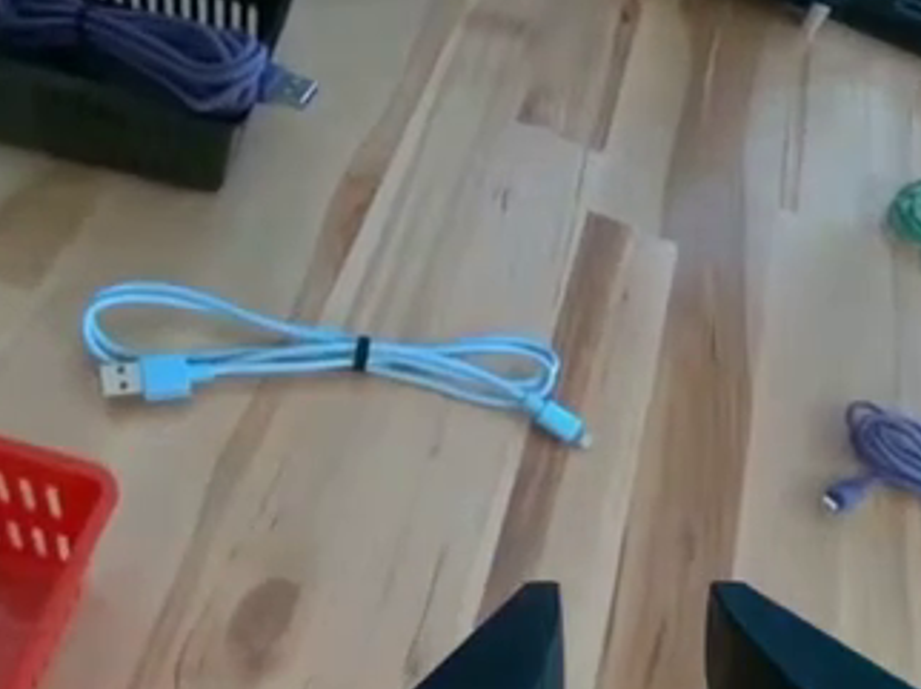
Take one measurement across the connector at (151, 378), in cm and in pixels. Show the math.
True span: about 2.9 cm
Edges: (101, 378), (193, 378)
Span in pixels = 193 - 101 = 92 px
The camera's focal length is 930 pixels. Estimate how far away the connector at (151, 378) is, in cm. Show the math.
Depth = focal length * true span / span in pixels = 930 * 2.9 / 92 = 29.3 cm
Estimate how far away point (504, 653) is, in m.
0.085
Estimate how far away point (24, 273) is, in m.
0.326
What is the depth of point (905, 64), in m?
0.541
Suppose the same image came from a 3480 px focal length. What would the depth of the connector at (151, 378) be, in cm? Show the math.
Depth = focal length * true span / span in pixels = 3480 * 2.9 / 92 = 109.7 cm
